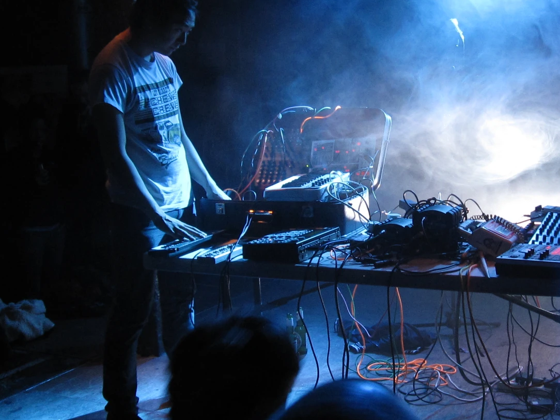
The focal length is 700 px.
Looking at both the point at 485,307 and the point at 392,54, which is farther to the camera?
the point at 392,54

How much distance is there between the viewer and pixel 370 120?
448 centimetres

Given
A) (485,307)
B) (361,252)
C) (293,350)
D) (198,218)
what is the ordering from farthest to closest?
(485,307)
(198,218)
(361,252)
(293,350)

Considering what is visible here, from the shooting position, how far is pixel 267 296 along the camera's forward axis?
6.42 metres

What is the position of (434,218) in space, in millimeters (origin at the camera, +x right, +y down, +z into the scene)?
(668, 37, 2974)

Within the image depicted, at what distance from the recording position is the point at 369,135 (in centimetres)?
431

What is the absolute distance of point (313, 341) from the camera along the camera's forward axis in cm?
513

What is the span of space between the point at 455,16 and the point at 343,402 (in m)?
7.01

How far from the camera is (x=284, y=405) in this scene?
1541 millimetres

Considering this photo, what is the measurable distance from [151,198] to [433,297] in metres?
3.43

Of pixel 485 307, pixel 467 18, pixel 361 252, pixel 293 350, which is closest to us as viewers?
pixel 293 350

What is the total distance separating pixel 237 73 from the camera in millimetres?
7496

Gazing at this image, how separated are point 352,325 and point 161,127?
2.42 meters

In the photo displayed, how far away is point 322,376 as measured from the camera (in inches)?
177

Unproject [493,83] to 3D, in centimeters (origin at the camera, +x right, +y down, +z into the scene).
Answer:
(229, -136, 726)

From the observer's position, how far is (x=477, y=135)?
7.19 metres

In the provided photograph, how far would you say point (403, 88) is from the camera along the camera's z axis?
24.4ft

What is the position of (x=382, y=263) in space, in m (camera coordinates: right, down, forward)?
(0.43, 0.22, 2.89)

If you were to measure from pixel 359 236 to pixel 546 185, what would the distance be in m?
4.74

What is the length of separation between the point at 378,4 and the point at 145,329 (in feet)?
14.0

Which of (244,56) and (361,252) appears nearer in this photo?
(361,252)

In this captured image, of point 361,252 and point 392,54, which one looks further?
point 392,54

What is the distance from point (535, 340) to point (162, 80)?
3.10 metres
